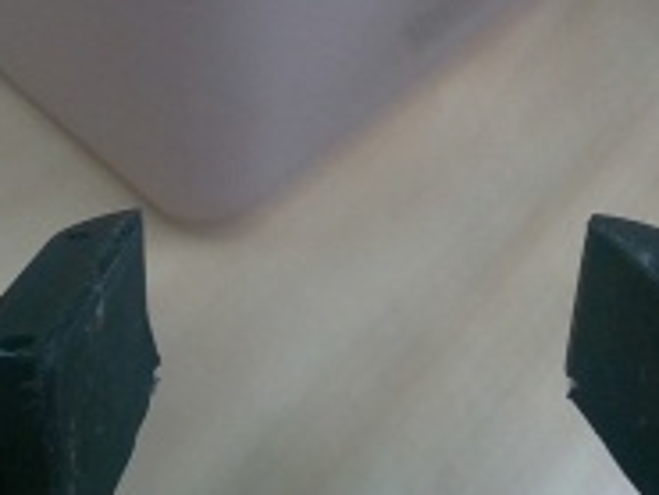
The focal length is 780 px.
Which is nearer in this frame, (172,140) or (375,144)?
(172,140)

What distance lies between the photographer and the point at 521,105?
0.850 feet

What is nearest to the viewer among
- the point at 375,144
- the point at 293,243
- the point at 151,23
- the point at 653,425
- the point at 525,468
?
the point at 653,425

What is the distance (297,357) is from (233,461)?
0.103ft

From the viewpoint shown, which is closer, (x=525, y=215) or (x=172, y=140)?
(x=172, y=140)

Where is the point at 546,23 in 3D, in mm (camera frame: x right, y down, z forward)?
(78, -81, 284)

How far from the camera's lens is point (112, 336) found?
85 millimetres

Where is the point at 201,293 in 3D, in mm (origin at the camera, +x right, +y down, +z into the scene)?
(-35, 12, 207)

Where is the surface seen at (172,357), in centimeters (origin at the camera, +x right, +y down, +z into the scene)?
(-4.0, 2.8, 19.6)

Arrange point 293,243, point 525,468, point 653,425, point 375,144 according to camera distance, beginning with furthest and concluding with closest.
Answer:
point 375,144
point 293,243
point 525,468
point 653,425

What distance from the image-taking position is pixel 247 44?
0.165 metres

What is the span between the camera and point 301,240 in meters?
0.220

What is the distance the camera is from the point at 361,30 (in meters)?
0.199

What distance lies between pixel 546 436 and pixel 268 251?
8.7 cm

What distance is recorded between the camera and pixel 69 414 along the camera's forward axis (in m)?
0.073

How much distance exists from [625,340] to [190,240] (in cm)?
14.5

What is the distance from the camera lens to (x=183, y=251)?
21.4 centimetres

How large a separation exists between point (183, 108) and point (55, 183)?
0.207ft

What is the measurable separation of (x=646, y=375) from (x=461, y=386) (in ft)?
0.374

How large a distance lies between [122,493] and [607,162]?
174mm

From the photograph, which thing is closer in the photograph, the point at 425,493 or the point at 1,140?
the point at 425,493

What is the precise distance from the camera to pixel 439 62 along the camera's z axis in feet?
0.857

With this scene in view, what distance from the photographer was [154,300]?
205 millimetres
